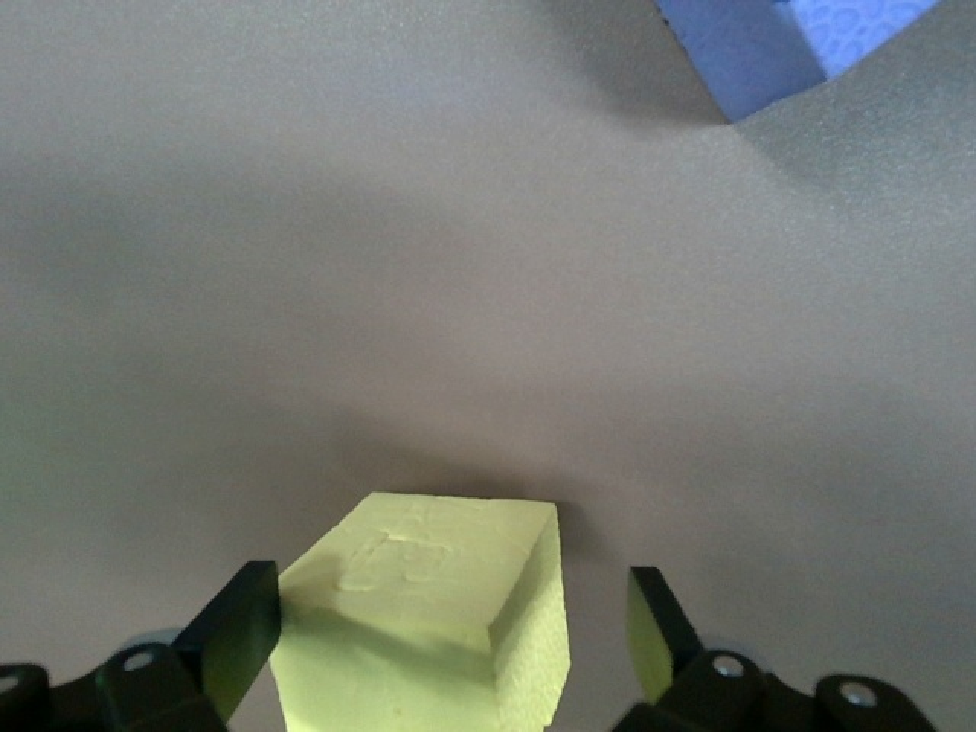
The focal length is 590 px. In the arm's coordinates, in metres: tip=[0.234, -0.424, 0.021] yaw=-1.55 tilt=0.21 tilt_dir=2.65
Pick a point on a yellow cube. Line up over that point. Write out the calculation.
Yellow cube: pixel (435, 610)
Going straight down, the gripper lands at: (455, 596)
Offset right in the picture ≈ 0.000 m
Offset up in the picture ≈ 0.015 m (as if seen from straight overhead; perspective puts the point's pixel below the landing spot)
Picture right, in the arm's axes = (cos(yaw), sin(yaw)) = (cos(-1.55), sin(-1.55)) = (0.021, -1.000)
Picture up, in the arm's axes = (-sin(yaw), cos(yaw)) = (1.000, 0.021)
Move = offset right · picture right + offset up · picture up = 0.000 · (0.021, -1.000) + 0.015 · (1.000, 0.021) = (0.015, 0.000) m
New position = tip + move = (0.234, -0.424) + (0.015, 0.000) = (0.249, -0.424) m
Distance to move = √(0.015² + 0.000²) = 0.015 m
Already lined up (within 0.02 m)? 0.015 < 0.02, so yes
